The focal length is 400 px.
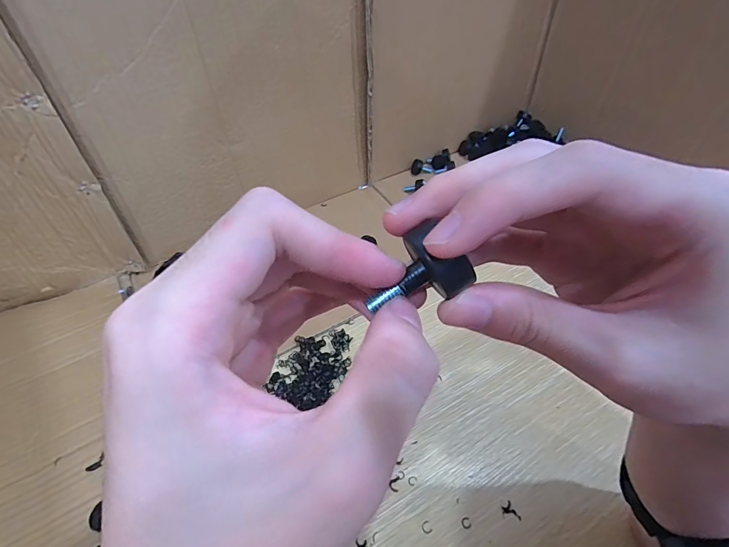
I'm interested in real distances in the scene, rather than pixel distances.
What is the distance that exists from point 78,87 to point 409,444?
1.605ft

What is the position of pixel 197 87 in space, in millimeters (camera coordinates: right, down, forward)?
(-195, -218, 468)

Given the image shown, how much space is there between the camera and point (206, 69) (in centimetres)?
46.1

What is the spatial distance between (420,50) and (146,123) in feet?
1.296

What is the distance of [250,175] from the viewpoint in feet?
1.844

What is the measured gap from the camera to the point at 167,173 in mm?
502

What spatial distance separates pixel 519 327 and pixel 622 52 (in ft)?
2.206

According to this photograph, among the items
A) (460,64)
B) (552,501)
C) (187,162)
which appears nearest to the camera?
(552,501)

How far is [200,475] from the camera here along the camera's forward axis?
8.6 cm

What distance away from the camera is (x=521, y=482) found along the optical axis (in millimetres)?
367

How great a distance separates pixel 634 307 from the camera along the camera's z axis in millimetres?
127

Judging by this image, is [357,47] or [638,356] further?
[357,47]

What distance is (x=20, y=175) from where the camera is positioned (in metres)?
0.421

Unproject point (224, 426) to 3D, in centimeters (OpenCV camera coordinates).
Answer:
(-3.1, 3.4, 8.9)

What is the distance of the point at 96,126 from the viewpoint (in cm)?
43.3

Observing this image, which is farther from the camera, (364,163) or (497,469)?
(364,163)

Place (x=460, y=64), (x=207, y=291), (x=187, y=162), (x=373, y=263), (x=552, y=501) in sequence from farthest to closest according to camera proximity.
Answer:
(x=460, y=64) > (x=187, y=162) > (x=552, y=501) > (x=373, y=263) > (x=207, y=291)

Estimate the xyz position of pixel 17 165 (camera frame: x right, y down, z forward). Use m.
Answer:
(-0.359, -0.112, 0.413)

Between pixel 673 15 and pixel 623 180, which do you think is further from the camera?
pixel 673 15

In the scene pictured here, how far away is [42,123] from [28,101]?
0.021 meters

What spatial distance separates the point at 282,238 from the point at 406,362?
0.145 feet

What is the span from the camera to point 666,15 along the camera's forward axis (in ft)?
1.718

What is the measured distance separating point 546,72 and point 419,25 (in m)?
0.283
